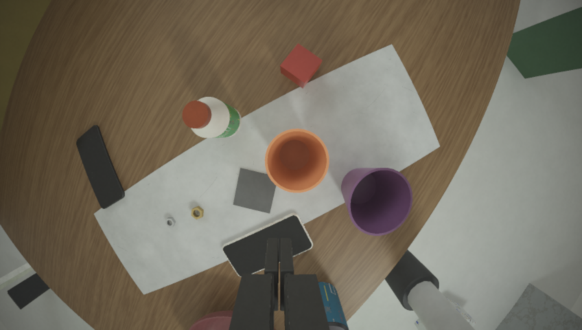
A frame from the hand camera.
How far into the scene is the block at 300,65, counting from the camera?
approx. 34.3 cm

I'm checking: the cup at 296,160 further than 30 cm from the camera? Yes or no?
yes

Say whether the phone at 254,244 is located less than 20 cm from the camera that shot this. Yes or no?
no

